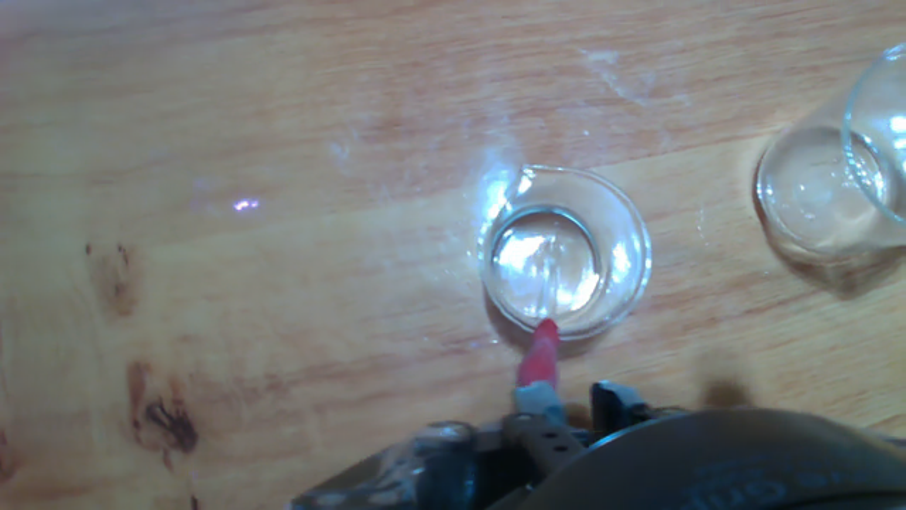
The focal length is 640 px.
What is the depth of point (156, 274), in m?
0.364
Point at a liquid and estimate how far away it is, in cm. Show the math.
Pixel: (548, 275)
Edges: (521, 217), (567, 314)
Size in the image = √((567 - 521)² + (314 - 217)²) = 107 px
Actual size ≈ 5.8 cm
Depth = focal length × actual size / size in the image = 640 × 5.8 / 107 = 34.7 cm
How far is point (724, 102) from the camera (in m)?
0.354
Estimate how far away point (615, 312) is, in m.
0.347
